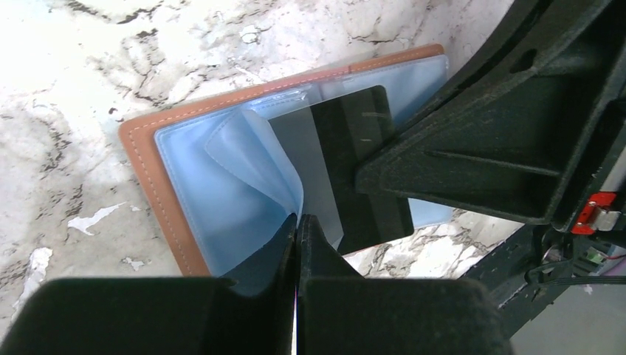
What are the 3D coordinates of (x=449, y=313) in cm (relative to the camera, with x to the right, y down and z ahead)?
(1.3, 1.3, 3.1)

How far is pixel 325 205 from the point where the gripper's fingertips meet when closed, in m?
0.02

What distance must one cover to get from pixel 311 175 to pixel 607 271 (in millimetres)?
415

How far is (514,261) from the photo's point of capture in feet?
0.92

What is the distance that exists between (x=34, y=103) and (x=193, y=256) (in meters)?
0.08

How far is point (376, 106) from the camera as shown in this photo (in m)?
0.15

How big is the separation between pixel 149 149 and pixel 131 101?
1.9 cm

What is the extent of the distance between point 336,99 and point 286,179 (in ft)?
0.14

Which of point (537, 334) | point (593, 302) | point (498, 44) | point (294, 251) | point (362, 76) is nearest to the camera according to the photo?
point (294, 251)

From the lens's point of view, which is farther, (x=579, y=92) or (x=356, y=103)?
(x=356, y=103)

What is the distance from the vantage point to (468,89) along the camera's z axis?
123mm

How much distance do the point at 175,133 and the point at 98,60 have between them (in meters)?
0.04

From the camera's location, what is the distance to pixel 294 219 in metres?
0.14

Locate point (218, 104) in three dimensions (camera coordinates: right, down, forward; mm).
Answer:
(-41, -32, 134)

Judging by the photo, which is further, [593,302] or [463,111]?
[593,302]

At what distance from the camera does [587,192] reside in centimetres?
11.1

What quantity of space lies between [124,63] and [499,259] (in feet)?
0.97

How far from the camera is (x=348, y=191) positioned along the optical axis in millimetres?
157

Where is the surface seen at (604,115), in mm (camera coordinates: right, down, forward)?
(95, -22, 104)

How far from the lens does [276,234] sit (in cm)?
11.4

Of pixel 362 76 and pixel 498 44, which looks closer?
pixel 498 44

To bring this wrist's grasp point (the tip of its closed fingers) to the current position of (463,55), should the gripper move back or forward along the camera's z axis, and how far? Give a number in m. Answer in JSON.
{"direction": "forward", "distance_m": 0.038}

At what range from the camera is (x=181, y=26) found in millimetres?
120

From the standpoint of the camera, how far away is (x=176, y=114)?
12.7cm

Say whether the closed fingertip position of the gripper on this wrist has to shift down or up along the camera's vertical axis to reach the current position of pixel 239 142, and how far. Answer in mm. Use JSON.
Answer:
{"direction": "up", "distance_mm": 35}

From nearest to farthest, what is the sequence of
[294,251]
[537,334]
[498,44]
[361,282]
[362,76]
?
[361,282] → [294,251] → [498,44] → [362,76] → [537,334]

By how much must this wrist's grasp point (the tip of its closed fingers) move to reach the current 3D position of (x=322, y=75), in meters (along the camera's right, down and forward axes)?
(0.010, -0.068, 0.002)
